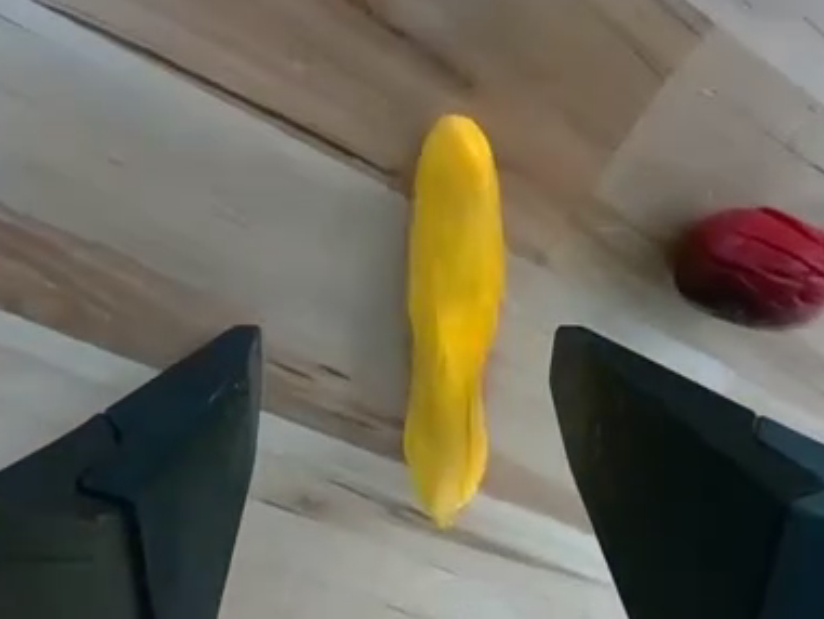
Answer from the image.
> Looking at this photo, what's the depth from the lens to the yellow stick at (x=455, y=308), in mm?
105 mm.
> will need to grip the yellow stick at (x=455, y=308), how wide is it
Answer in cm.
1.4 cm.
